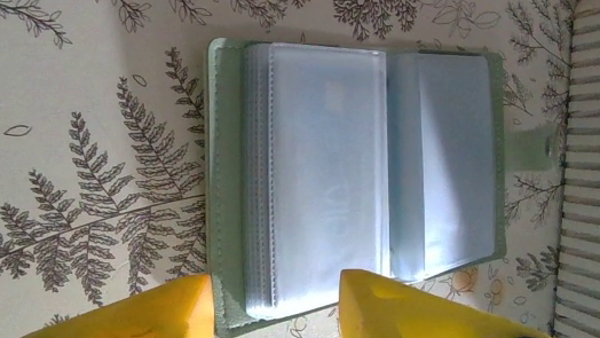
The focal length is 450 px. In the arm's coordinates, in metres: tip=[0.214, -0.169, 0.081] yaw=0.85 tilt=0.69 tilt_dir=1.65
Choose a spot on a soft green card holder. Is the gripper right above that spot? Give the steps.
Soft green card holder: pixel (356, 154)
Where the gripper would land: (177, 236)
Error right in the image ≈ 0.067 m
Error up in the image ≈ 0.027 m
Image right, in the arm's axes = (cos(yaw), sin(yaw)) = (cos(0.85), sin(0.85)) = (0.660, 0.751)
Image up, in the arm's axes = (-sin(yaw), cos(yaw)) = (-0.751, 0.660)
Move = error right × image right + error up × image up = 0.067 × (0.660, 0.751) + 0.027 × (-0.751, 0.660) = (0.024, 0.068) m
New position = tip + move = (0.214, -0.169) + (0.024, 0.068) = (0.238, -0.101) m
Length of the move = √(0.024² + 0.068²) = 0.072 m
Lined up (within 0.02 m)? 0.072 ≥ 0.02, so no
